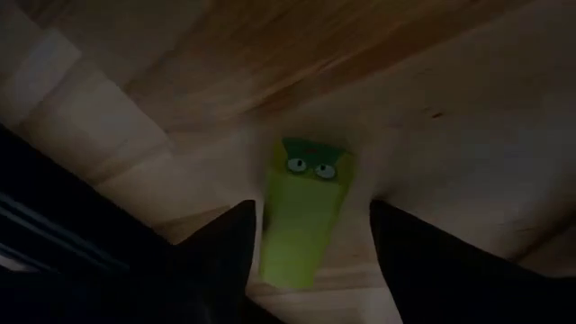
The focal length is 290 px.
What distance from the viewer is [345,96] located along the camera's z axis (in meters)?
0.077

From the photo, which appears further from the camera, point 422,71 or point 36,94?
point 36,94

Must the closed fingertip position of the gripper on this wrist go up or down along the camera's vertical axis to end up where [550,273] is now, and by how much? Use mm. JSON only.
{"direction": "down", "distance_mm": 23}

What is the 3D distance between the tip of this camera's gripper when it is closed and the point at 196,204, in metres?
0.053

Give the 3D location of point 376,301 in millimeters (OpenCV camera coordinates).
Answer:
(48, 76, 161)

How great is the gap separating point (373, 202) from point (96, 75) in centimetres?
9.8

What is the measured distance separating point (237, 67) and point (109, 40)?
0.035m

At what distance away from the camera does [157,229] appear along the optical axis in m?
0.147

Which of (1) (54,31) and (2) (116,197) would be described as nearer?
(1) (54,31)

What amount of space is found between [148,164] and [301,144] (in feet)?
0.205

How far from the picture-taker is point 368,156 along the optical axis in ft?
0.293

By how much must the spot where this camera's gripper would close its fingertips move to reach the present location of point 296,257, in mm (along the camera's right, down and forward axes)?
(-8, 17, 5)

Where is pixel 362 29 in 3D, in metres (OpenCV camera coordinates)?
(0.016, -0.030, 0.064)

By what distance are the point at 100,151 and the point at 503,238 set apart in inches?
6.06

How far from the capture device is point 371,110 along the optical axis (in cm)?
7.8

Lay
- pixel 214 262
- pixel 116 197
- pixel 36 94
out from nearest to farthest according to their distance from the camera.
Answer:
pixel 214 262
pixel 36 94
pixel 116 197

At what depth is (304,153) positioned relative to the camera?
0.088m

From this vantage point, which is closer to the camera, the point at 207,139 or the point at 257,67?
the point at 257,67

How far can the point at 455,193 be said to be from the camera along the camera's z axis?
94mm

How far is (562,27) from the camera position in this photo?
0.189 feet

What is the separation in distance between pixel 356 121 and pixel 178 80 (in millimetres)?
52

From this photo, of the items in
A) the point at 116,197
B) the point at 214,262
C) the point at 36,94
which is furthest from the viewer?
the point at 116,197

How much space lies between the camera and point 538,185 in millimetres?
86

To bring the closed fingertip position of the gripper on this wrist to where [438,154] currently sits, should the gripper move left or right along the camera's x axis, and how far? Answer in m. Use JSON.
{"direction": "right", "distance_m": 0.033}

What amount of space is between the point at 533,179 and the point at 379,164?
0.044 m

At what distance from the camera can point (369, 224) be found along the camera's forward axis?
113 millimetres

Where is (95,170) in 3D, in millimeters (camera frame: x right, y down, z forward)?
(-81, 2, 121)
